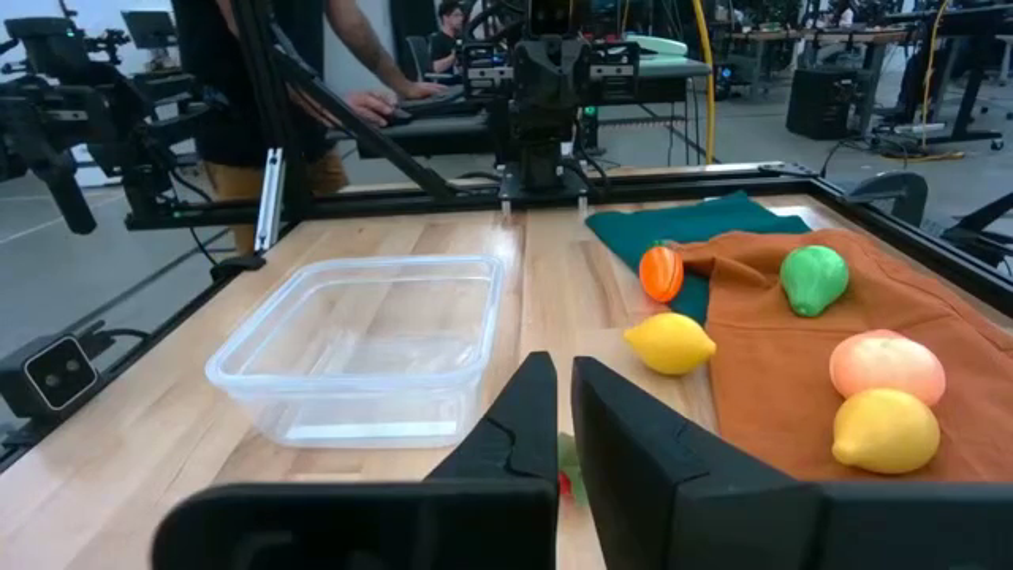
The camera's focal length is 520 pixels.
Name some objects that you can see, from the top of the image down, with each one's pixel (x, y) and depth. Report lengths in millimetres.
black speaker box: [820, 102]; 3752 mm
dark green cloth: [629, 236]; 603 mm
green pear: [814, 277]; 414 mm
yellow lemon: [670, 344]; 348 mm
clear plastic container: [361, 352]; 431 mm
pink peach: [879, 358]; 302 mm
orange cloth: [774, 395]; 337 mm
yellow lemon: [887, 431]; 263 mm

